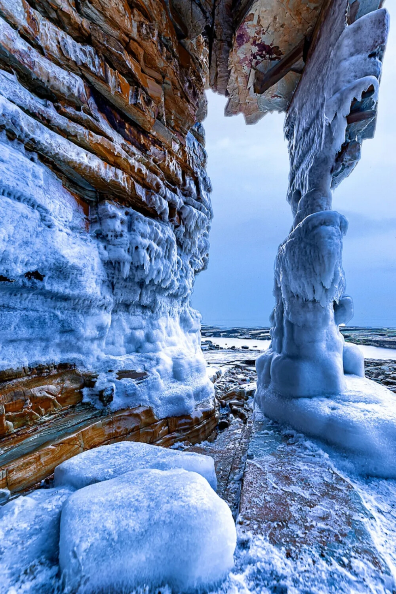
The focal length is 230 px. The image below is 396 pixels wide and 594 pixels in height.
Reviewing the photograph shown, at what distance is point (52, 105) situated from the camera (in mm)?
2443

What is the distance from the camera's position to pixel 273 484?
186 cm

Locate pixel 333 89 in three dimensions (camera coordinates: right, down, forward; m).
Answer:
(1.95, -3.00, 3.32)

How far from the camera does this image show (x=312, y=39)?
4125 millimetres

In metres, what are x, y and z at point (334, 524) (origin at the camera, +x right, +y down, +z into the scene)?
(0.85, 1.42, 1.44)

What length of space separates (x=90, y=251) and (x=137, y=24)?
11.1 feet

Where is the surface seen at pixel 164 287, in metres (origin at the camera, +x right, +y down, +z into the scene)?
(-0.56, -0.15, 3.84)

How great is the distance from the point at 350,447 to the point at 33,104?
14.9 feet

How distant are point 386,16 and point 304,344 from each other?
4.23 metres

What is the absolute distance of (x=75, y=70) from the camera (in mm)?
2607

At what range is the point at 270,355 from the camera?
164 inches

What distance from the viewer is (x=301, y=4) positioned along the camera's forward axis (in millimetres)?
3811

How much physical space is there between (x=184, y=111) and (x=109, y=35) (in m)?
1.55

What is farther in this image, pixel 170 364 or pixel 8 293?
pixel 170 364

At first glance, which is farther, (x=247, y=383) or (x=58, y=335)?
(x=247, y=383)

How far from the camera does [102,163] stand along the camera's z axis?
284cm

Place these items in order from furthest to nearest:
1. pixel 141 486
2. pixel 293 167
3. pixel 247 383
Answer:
pixel 247 383, pixel 293 167, pixel 141 486

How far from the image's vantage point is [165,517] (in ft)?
3.74

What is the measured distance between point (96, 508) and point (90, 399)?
1511mm

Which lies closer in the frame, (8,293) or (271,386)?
(8,293)

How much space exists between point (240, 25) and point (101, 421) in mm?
6782

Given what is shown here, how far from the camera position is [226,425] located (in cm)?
403

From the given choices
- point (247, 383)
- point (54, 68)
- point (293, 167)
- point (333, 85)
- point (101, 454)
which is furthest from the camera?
point (247, 383)
